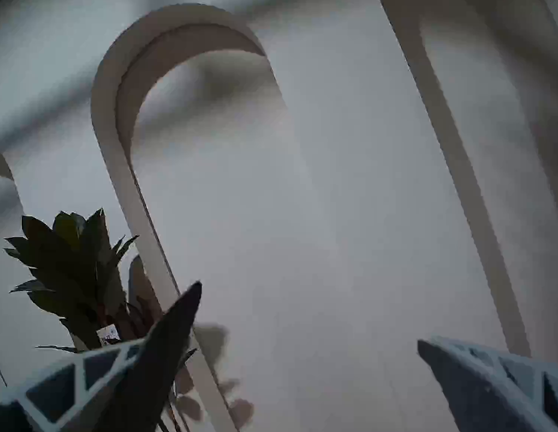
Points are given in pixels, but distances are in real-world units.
distance the point at column 157, row 144 and the point at column 465, row 243
A rough figure will do. Tell me briefly.
Somewhere around 1.4 m.
Taking 0.63 m as the threshold, is the point at column 465, row 243 beyond it from the camera?
yes
What is the distance between the camera and the point at column 200, row 396? A rough figure will do. Answer in a sentence.
The depth is 1.5 m.
Give me the range from the camera to the point at column 465, row 197. A rough figure will do. Tell me briefly.
About 1.5 m from the camera.
Need depth of the point at column 214, row 335 from the camera. A rough figure will do. Tell me briefly.
Somewhere near 1.7 m.
Given the point at column 258, row 35 and the point at column 250, row 360, return the one closer to the camera. Tell me briefly.
The point at column 258, row 35, I think.
